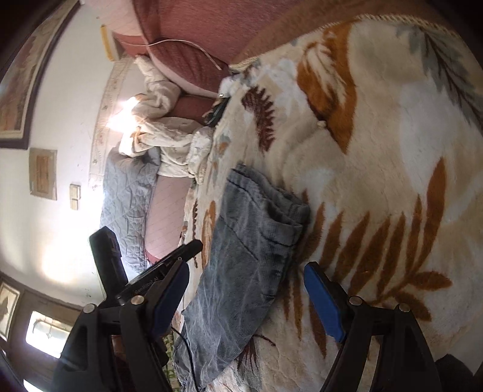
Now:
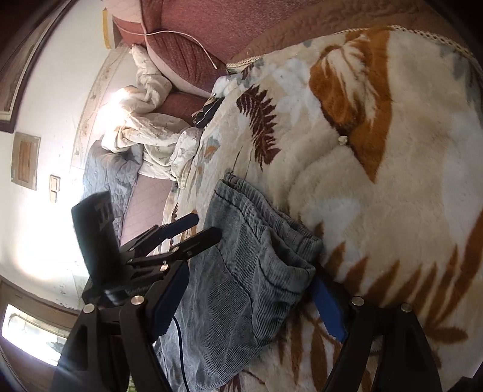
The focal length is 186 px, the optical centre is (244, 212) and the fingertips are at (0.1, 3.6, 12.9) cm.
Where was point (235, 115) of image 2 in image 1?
[241, 113]
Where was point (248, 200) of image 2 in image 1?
[253, 182]
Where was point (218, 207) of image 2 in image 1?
[229, 191]
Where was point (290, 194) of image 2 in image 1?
[283, 171]
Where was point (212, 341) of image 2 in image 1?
[229, 308]
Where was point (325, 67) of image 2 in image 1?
[306, 65]
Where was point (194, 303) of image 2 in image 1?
[215, 279]
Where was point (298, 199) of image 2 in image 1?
[288, 174]
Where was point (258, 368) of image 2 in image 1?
[269, 330]
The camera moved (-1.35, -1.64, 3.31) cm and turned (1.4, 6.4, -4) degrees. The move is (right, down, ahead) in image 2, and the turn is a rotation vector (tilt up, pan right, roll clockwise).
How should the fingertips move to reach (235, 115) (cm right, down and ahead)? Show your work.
In image 1: (241, 113)
Lens distortion: too large to triangulate
Estimated depth ≈ 29.3 cm
Right of the camera ≈ -1.6 cm
Down from the camera ≈ -17.0 cm
From the fingertips = (right, down, depth) − fingertips = (-1.6, -17.0, 29.3) − (0.1, 3.6, 12.9) = (-1.7, -20.6, 16.4) cm
Between the fingers? no
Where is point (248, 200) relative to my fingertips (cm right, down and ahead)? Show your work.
In image 1: (253, 182)
Lens distortion: small
Without the rotation = (253, 182) rotated by (-1.4, -6.4, 4) degrees = (234, 187)
Shift in x = 234 − 248 = -14 px
Pixels from centre = 234 − 244 = -10 px
Depth = (focal length × move right − pixels from centre × move ahead) / shift = (186 × (-1.35) − (-10) × 3.31) / (-14) = (-251.1 − (-33.1)) / (-14) = -218 / (-14) = 15.6 cm
Right of the camera = (x − centre x) × depth / focal length = (248 − 244) × 15.6 / 186 = 0.3 cm
Down from the camera = (y − centre y) × depth / focal length = (200 − 212) × 15.6 / 186 = -1.0 cm
From the fingertips = (right, down, depth) − fingertips = (0.3, -1.0, 15.6) − (0.1, 3.6, 12.9) = (0.2, -4.6, 2.7) cm
Between the fingers? no
